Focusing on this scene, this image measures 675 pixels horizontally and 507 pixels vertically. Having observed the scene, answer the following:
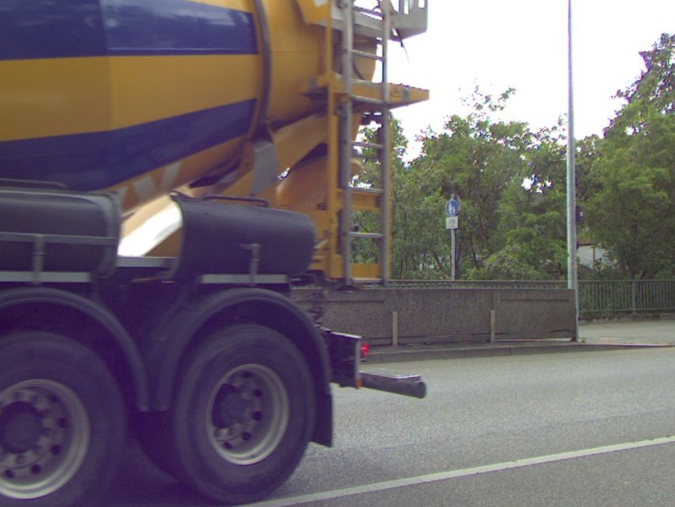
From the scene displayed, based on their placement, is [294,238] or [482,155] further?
[482,155]

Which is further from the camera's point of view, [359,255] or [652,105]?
[652,105]

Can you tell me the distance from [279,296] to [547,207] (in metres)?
21.0

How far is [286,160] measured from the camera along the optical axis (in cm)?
562

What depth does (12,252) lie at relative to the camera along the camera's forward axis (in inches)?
144

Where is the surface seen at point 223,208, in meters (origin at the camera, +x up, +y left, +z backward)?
(0.37, 0.99, -6.15)

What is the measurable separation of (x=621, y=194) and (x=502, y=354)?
1561cm

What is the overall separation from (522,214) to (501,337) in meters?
13.1

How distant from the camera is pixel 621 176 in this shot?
24.9 meters

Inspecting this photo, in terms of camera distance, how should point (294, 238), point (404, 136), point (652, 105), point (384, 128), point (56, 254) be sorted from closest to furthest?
point (56, 254) → point (294, 238) → point (404, 136) → point (384, 128) → point (652, 105)

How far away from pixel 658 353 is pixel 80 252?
10800mm

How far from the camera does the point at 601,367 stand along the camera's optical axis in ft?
34.5

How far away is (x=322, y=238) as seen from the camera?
4.85 m

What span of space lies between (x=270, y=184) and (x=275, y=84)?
4.66 ft

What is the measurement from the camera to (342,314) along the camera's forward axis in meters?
5.45

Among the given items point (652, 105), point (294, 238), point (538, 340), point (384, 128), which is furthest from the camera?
point (652, 105)

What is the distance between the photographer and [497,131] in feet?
102

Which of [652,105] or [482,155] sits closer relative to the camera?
[482,155]

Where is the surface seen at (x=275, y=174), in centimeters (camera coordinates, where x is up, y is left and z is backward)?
(60, 50, -570)

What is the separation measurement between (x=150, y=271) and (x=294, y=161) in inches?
78.3

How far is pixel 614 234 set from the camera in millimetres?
26482

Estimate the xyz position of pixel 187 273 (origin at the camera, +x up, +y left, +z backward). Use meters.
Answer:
(-0.12, 0.90, -4.26)

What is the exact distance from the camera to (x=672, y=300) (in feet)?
82.5
